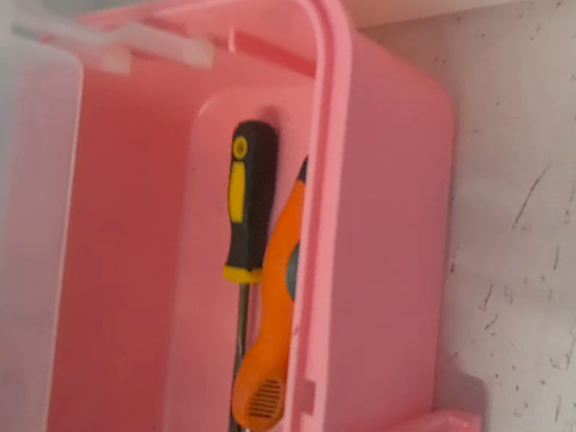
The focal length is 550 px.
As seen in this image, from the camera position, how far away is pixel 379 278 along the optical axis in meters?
0.146

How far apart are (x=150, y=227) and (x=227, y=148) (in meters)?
0.046

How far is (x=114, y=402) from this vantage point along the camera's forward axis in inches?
10.29

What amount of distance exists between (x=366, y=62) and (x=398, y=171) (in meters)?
0.031

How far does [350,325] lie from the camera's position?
0.136 m

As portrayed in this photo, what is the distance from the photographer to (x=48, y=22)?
171 mm

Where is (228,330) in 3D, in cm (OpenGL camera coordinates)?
(-2.2, -4.5, -25.2)

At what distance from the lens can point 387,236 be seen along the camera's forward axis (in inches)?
5.87

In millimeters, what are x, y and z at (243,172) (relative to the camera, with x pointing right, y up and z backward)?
(-15, 16, -227)

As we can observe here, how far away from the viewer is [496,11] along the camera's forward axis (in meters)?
0.173

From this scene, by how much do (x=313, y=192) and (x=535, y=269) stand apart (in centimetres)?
7.8

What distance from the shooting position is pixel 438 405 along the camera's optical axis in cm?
18.2

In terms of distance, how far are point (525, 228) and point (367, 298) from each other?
60 mm

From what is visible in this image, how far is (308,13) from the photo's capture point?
0.136m

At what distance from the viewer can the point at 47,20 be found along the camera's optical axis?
0.560ft

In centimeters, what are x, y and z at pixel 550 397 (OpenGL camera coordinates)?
(7.9, -5.2, -15.5)

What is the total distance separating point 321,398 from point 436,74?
4.45 inches
